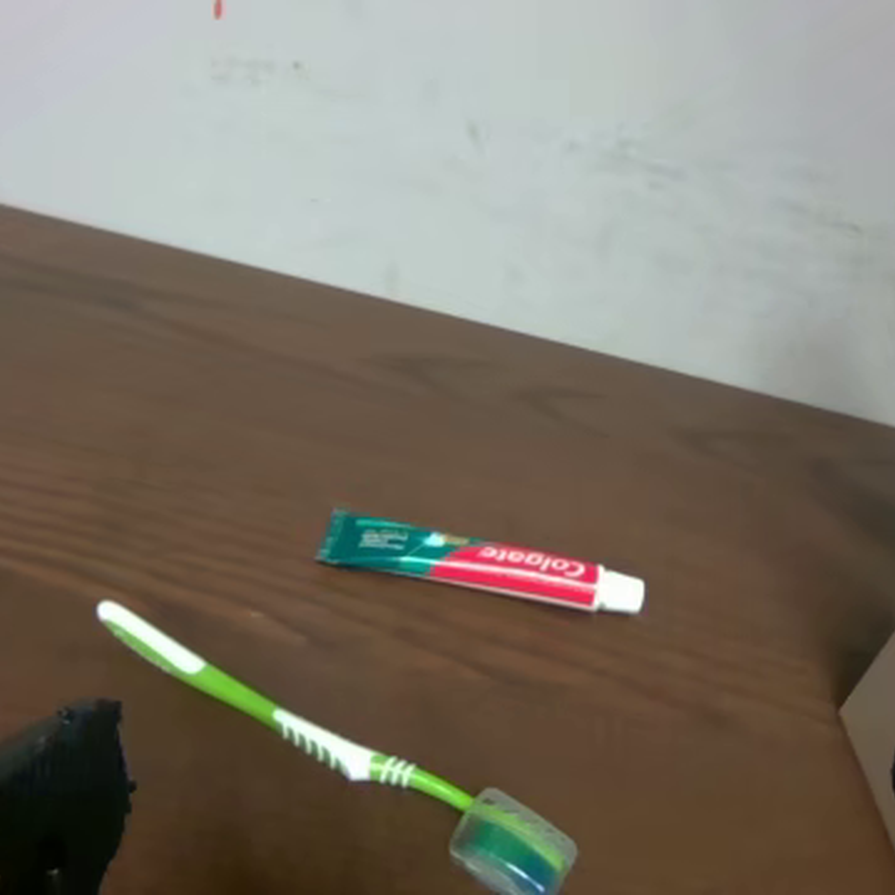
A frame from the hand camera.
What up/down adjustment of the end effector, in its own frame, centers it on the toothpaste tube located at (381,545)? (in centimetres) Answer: 12.6 down
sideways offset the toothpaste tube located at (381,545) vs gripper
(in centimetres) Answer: 5.1 to the left
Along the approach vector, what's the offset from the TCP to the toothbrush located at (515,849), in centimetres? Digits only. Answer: 10.0
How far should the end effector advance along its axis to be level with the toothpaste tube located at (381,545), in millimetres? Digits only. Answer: 235
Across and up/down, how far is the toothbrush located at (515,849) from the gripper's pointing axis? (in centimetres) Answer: 0.7 to the right, then 15.1 down
